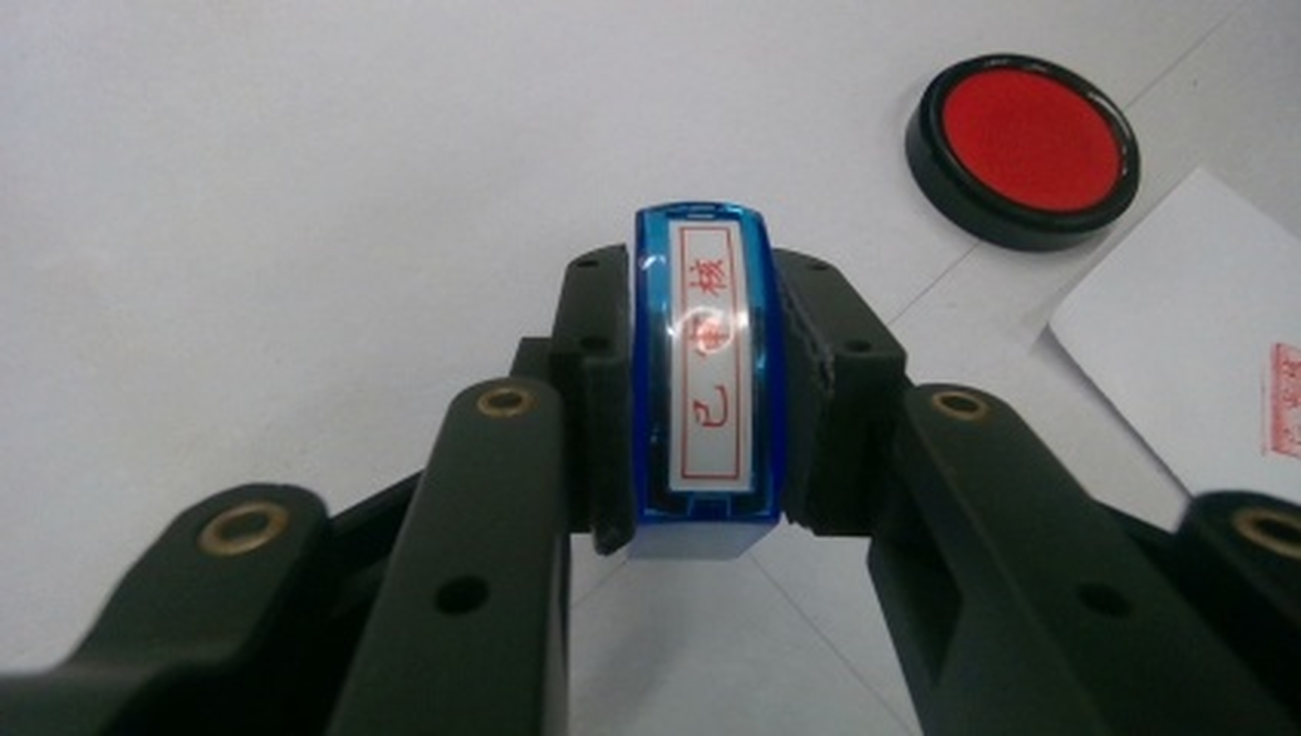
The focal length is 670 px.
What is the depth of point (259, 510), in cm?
6.4
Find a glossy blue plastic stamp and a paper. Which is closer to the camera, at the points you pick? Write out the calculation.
Glossy blue plastic stamp: at (707, 332), depth ~ 10.1 cm
Paper: at (1176, 323), depth ~ 19.3 cm
Compare the depths: 10.1 < 19.3
Closer to the camera: glossy blue plastic stamp
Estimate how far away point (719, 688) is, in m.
0.145
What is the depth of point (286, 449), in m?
0.158
